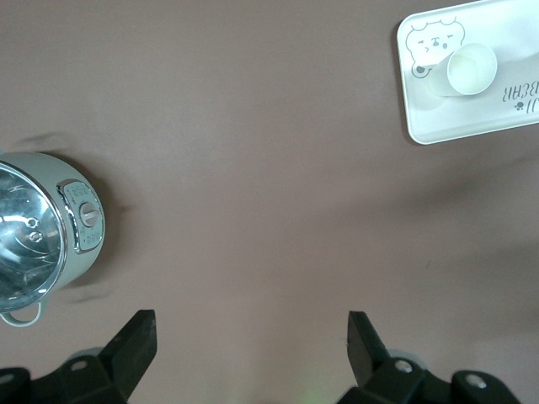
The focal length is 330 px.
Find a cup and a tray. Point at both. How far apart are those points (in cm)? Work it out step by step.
Cup: pixel (466, 71), depth ≈ 54.1 cm
Tray: pixel (504, 25), depth ≈ 56.1 cm
Gap across the image ≈ 11.5 cm
Depth gap = 56.1 − 54.1 = 2.0 cm
Total distance = √(gap across the image² + depth gap²) = √(11.5² + 2.0²) = 11.7 cm
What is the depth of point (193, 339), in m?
0.66
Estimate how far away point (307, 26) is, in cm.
56.0
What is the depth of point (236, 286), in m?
0.64
